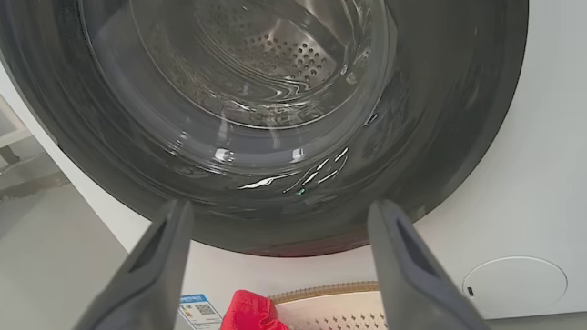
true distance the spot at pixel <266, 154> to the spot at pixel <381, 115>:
5 inches
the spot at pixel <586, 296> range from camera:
20 inches
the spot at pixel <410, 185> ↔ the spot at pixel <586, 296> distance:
11 inches
